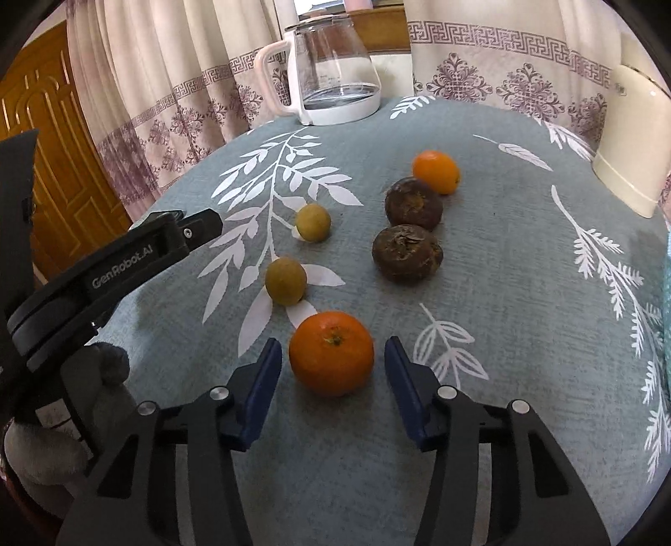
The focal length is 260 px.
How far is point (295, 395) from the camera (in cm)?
11.9
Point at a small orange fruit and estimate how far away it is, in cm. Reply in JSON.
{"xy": [331, 353], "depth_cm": 10.1}
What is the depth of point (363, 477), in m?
0.09
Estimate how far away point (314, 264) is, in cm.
17.3
